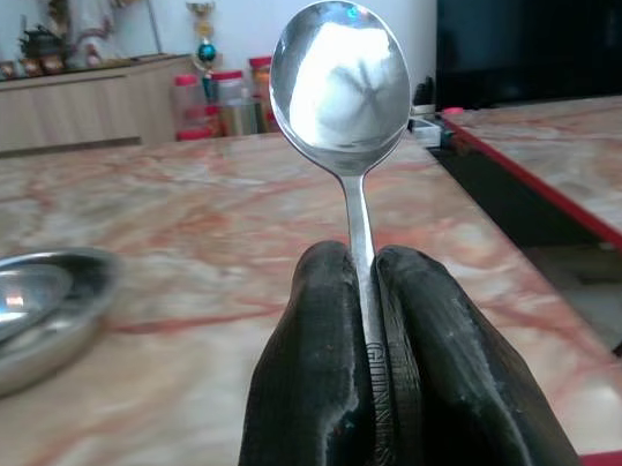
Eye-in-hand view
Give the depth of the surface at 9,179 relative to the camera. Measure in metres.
0.89
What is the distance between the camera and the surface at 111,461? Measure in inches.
10
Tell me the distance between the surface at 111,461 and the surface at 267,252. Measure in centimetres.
25
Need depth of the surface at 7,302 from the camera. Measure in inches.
14
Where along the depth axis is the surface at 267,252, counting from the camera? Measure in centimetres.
47
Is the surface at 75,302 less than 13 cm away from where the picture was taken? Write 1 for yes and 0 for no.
0
